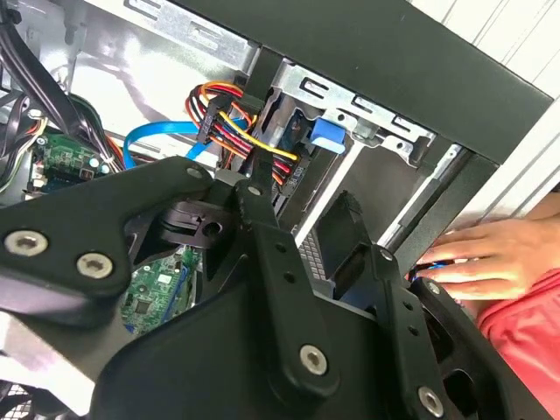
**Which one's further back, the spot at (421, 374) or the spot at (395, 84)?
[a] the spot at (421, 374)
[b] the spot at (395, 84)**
[b] the spot at (395, 84)

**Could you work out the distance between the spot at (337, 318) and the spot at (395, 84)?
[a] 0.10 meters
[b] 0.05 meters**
[a] 0.10 meters

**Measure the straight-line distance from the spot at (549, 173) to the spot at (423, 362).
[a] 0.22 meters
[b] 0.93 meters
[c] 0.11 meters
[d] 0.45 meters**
[d] 0.45 meters

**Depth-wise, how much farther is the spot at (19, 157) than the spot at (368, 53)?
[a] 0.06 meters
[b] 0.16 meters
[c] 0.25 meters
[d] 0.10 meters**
[b] 0.16 meters

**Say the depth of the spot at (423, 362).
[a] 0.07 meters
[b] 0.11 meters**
[a] 0.07 meters

